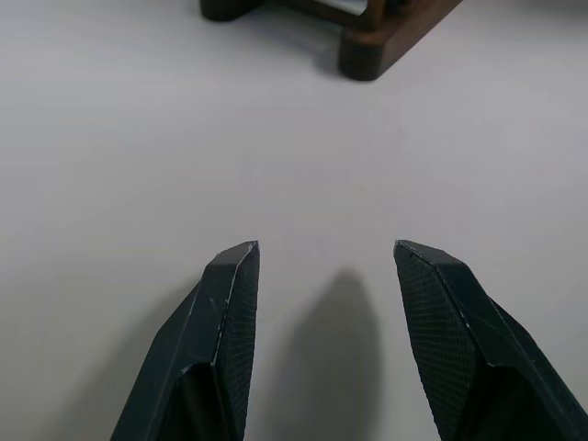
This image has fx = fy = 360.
What's the camera depth reading for the point at x=249, y=386? Roughly is fine.
approximately 89 mm

Which one is less deep in the scene, the point at x=389, y=136 or the point at x=272, y=342?
the point at x=272, y=342

What's the range from the camera to the point at x=347, y=282? Roughly is fine.
approximately 111 mm

What is the depth value of the point at x=319, y=266? Roughly is fine.
approximately 113 mm

How far from the camera would you say the point at x=295, y=314 is? Roughly is fine.
approximately 104 mm

What's the camera's distance to the point at x=452, y=281? Roughly is fine.
approximately 73 mm

